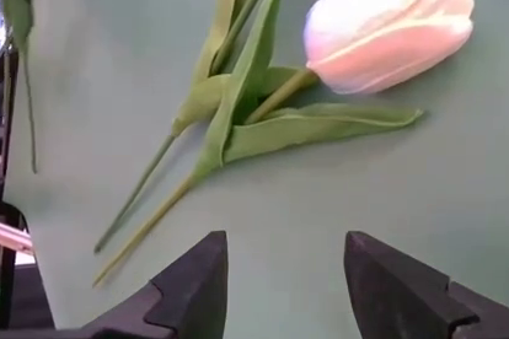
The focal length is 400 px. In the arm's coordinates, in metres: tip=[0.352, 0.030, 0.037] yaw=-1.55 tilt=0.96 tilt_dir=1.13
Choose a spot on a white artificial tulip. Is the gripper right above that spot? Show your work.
White artificial tulip: at (386, 23)
Going straight down, the gripper lands at: (386, 234)
Offset right in the picture: about 0.018 m
Offset up in the picture: about 0.060 m
Picture right, in the arm's axes = (cos(yaw), sin(yaw)) = (cos(-1.55), sin(-1.55)) = (0.021, -1.000)
Picture up, in the arm's axes = (-sin(yaw), cos(yaw)) = (1.000, 0.021)
Move = offset right * picture right + offset up * picture up = 0.018 * (0.021, -1.000) + 0.060 * (1.000, 0.021) = (0.060, -0.017) m
Target = tip + move = (0.352, 0.030) + (0.060, -0.017) = (0.412, 0.013) m
Length of the move = sqrt(0.060^2 + (-0.017)^2) = 0.062 m
Lined up (within 0.02 m)? 0.062 >= 0.02, so no
